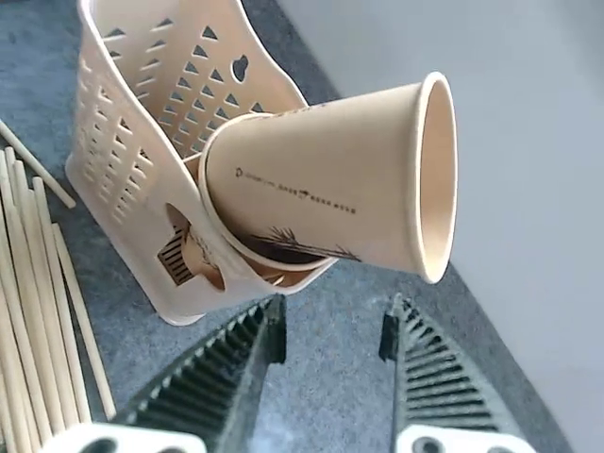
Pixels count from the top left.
In the real scene, the cream perforated basket near 133,113 and the paper cup near 316,179 are separated by 9 centimeters, point to point.
Between the spot at pixel 176,423 and the spot at pixel 67,327, the lens is nearest to the spot at pixel 176,423.
The picture puts the paper cup near 316,179 at a depth of 14 centimeters.
The depth gap between the cream perforated basket near 133,113 and the farther spot at pixel 517,153 is 20 centimeters.
The spot at pixel 19,386 lies at roughly 24 centimeters from the camera.
Between the spot at pixel 535,284 and the spot at pixel 194,27, the nearer to the camera turns out to be the spot at pixel 194,27.
distance from the spot at pixel 194,27 to the spot at pixel 176,423 is roughly 21 centimeters
